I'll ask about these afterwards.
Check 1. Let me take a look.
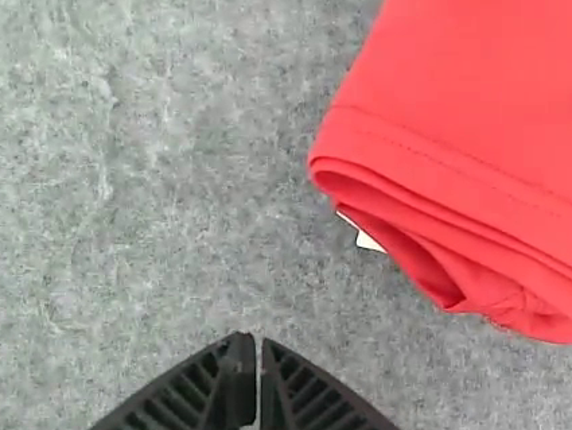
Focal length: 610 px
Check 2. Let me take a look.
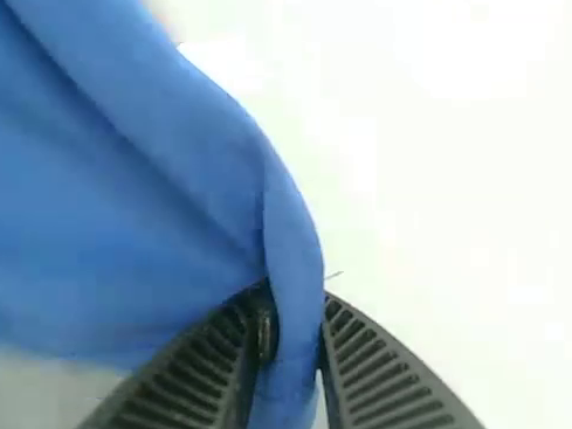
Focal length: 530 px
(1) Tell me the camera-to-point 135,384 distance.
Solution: About 10 centimeters
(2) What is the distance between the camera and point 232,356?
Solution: About 11 centimeters
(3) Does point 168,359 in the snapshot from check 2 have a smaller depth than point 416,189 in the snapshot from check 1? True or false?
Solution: True
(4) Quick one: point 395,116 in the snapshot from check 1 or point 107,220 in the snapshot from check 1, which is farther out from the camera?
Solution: Point 107,220 in the snapshot from check 1
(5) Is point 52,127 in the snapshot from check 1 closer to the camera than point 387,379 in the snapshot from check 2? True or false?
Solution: False
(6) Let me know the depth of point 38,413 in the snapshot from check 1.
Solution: About 23 centimeters
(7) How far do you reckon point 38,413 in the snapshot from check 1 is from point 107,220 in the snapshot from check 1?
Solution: About 8 centimeters
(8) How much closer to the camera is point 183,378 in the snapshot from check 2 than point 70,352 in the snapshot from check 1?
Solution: 13 centimeters
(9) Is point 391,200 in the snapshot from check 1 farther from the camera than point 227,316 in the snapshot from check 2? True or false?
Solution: True
